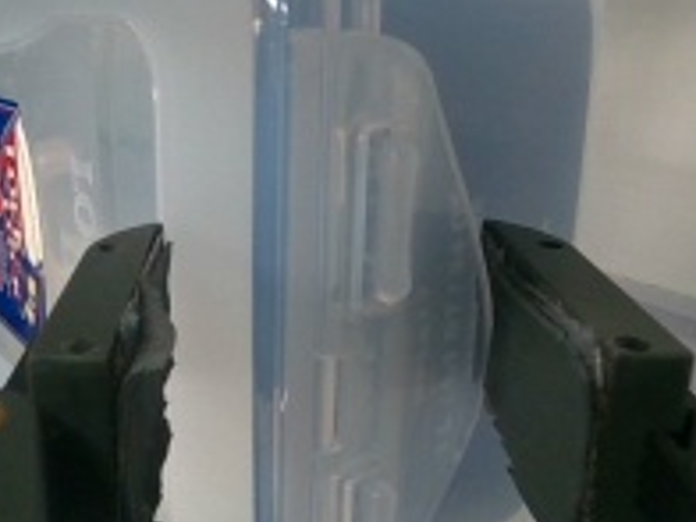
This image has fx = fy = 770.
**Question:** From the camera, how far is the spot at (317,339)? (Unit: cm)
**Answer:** 8.4cm

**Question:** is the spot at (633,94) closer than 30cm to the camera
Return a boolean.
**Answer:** true

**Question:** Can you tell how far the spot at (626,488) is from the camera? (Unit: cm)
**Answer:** 7.5cm

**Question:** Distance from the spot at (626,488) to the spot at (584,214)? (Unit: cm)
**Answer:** 11.2cm

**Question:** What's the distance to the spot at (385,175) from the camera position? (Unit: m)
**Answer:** 0.082m

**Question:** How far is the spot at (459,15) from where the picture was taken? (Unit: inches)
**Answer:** 3.7in

